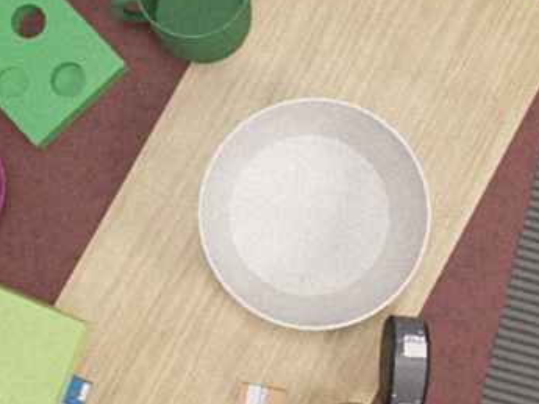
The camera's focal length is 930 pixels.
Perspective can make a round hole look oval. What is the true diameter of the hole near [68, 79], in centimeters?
3.4
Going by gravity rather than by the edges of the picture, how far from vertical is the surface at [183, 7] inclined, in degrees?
90
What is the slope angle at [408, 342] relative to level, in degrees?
33
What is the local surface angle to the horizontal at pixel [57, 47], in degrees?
0
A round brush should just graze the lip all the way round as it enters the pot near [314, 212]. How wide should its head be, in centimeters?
19.0
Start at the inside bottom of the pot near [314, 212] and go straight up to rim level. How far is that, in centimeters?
11.5
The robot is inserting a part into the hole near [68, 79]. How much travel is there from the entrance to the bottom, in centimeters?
2.1
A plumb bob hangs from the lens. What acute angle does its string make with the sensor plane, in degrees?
88
